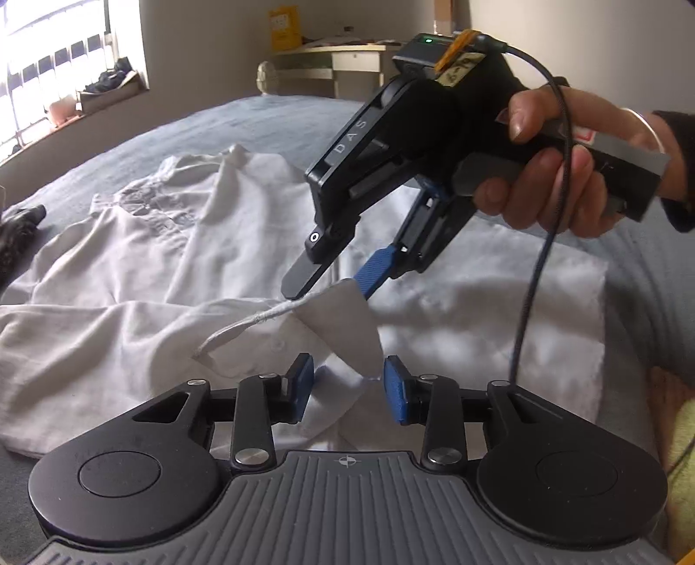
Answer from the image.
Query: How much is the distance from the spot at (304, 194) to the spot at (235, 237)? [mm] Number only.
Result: 102
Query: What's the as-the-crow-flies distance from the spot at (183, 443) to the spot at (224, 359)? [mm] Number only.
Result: 99
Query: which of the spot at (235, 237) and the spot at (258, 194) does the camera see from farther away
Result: spot at (258, 194)
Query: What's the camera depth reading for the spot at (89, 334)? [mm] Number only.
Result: 202
